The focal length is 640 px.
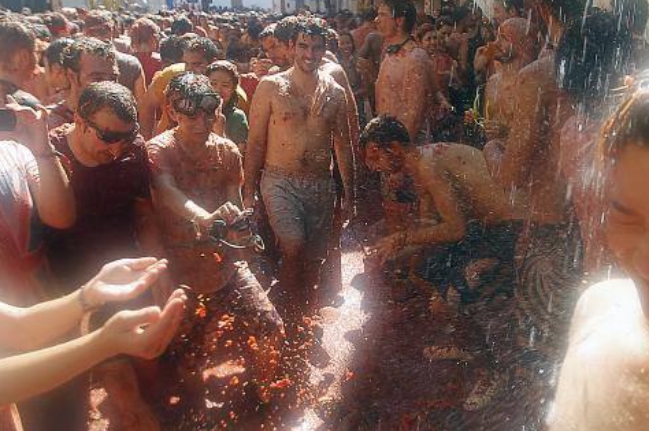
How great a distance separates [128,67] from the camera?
5821mm

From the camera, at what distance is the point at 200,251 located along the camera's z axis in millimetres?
3875

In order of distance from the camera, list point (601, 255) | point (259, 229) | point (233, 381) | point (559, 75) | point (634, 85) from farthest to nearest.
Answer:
point (259, 229) → point (233, 381) → point (559, 75) → point (601, 255) → point (634, 85)

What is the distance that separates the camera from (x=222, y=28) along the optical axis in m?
13.9

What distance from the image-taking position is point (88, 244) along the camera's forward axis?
3458 mm

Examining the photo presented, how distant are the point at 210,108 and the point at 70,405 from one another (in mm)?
1791

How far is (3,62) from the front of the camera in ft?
16.1

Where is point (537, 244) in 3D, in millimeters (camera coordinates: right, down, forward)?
(1308, 176, 3833)

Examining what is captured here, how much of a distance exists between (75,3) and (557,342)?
40.2 meters

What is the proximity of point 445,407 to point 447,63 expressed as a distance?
5.91 m

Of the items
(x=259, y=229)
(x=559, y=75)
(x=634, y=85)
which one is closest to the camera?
(x=634, y=85)

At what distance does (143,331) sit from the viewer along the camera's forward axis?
200 centimetres

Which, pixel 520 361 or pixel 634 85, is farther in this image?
pixel 520 361

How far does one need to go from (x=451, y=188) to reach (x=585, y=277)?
123 cm

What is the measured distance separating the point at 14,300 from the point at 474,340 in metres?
2.72

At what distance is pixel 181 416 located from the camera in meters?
3.88

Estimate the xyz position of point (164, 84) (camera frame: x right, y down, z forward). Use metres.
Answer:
(-1.35, -1.12, 5.55)

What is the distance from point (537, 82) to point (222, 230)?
198 centimetres

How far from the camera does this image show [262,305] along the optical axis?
13.3ft

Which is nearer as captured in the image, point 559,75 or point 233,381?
point 559,75

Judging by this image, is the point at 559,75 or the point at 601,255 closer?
the point at 601,255

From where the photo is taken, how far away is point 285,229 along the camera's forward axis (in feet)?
15.7

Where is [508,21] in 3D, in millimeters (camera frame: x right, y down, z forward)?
(1477, -1556, 4993)
